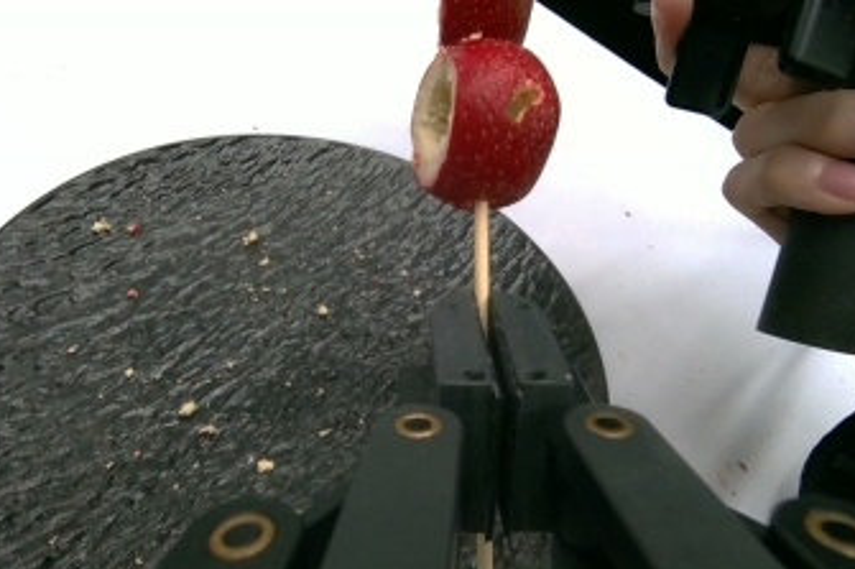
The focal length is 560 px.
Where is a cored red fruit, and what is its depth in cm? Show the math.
Location: (486, 108)
Opposite edges: (455, 205), (510, 43)
Apparent size = √((510 - 455)² + (205 - 43)²) = 171 px
Actual size ≈ 2.6 cm
Distance from the camera = focal length × actual size / apparent size = 560 × 2.6 / 171 = 8.5 cm
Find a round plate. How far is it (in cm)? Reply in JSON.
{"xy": [218, 279], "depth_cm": 20.1}
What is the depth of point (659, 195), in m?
0.340
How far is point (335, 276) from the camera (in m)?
0.217
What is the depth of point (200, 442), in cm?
16.0
